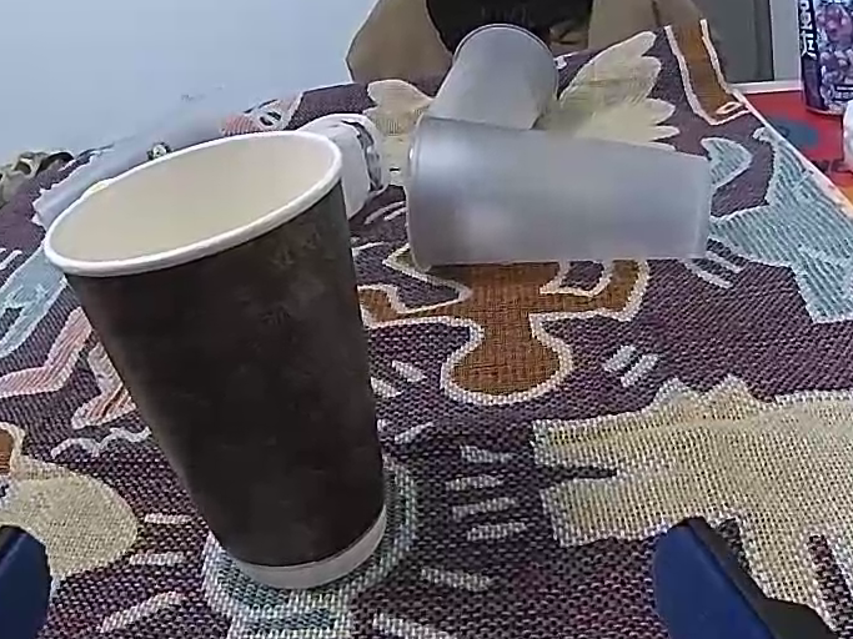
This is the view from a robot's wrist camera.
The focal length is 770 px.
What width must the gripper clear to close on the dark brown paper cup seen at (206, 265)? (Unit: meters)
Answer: I'd say 0.069 m.
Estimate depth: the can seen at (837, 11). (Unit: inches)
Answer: 18.4 in.
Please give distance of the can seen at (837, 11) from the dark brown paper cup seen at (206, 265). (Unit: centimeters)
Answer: Estimated: 54.6 cm.
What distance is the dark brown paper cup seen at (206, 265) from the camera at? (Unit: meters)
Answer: That's 0.176 m.
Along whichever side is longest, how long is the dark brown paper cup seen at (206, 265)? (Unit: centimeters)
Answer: Maybe 14.1 cm.
